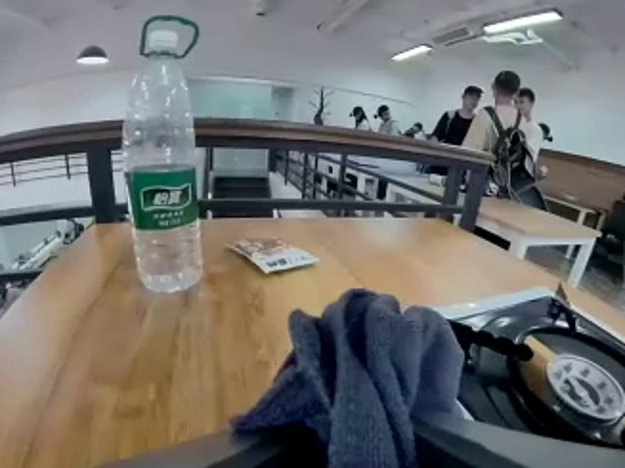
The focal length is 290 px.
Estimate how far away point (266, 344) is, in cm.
29.2
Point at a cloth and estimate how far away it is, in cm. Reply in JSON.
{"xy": [367, 434], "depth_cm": 7.1}
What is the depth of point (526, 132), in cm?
167.0
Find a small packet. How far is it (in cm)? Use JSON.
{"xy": [270, 255], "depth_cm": 44.1}
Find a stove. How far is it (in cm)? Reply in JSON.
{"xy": [578, 381], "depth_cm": 18.0}
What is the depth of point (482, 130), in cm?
168.7
